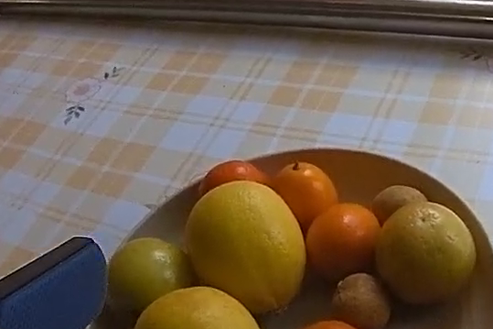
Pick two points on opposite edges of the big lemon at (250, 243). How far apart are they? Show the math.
True size ≈ 5.9 cm
Endpoints: (192, 209), (303, 275)
Size in pixels = √((303 - 192)² + (275 - 209)²) = 129 px
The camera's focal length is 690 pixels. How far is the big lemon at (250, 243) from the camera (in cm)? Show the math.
Distance = focal length · true size / size in pixels = 690 · 5.9 / 129 = 31.6 cm
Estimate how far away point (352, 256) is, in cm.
31.3
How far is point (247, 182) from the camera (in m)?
0.322
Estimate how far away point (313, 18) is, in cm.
51.3
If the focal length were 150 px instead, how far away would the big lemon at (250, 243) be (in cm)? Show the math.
Distance = focal length · true size / size in pixels = 150 · 5.9 / 129 = 6.9 cm
